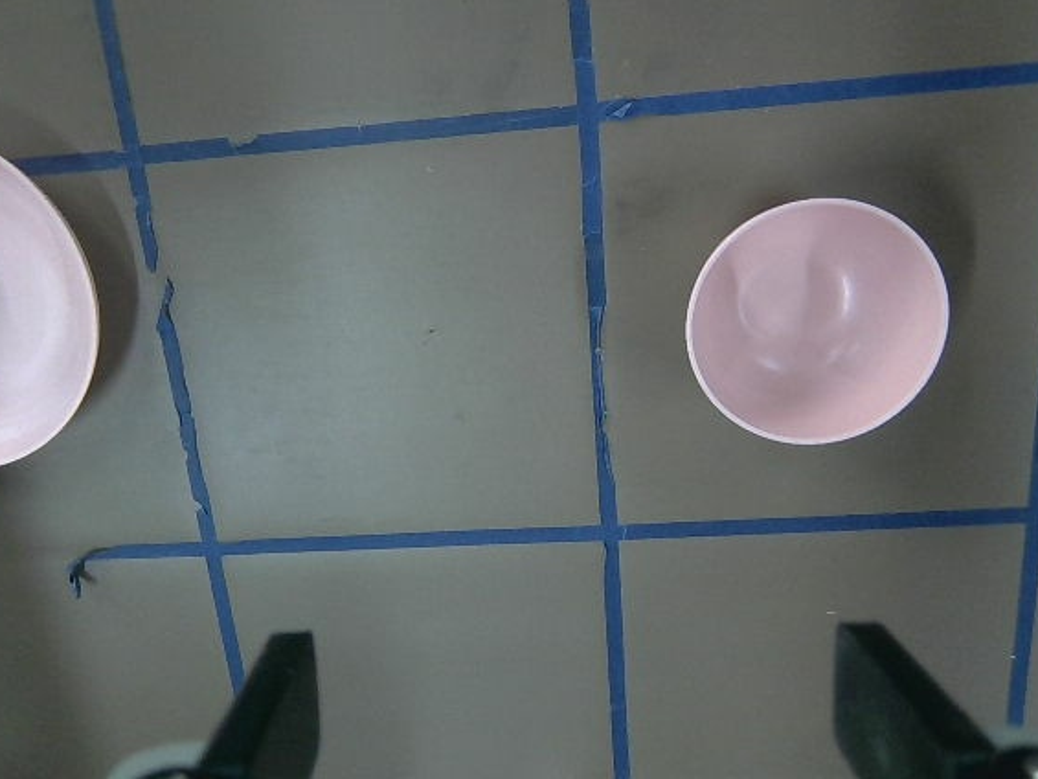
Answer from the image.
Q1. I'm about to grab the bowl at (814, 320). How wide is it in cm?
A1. 11.9

